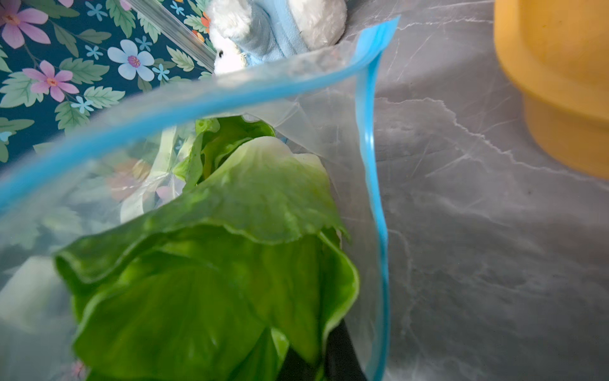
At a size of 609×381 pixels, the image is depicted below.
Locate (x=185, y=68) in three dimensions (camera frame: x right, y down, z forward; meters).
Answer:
(-0.374, -0.315, 0.611)

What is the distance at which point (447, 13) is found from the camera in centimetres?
19.3

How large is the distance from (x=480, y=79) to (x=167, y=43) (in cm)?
73.2

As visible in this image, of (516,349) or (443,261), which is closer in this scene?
(516,349)

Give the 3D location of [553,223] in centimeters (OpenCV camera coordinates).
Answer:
(12.0, 1.8, 10.6)

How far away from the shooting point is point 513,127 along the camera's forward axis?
13.1 cm

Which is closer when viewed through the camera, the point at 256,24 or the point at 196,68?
the point at 256,24

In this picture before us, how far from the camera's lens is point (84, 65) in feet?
1.540

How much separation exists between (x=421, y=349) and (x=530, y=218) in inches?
3.49

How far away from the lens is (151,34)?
1.810ft

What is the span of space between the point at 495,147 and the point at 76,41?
758 mm

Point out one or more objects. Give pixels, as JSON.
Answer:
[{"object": "blue zip strip", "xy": [369, 132]}]

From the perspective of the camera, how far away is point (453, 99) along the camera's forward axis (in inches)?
6.35

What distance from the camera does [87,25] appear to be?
470 millimetres

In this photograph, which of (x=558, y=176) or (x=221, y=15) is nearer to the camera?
(x=558, y=176)

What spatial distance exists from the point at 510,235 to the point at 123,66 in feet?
2.487

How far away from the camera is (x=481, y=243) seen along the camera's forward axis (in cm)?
12.1

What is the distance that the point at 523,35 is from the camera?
0.081 metres
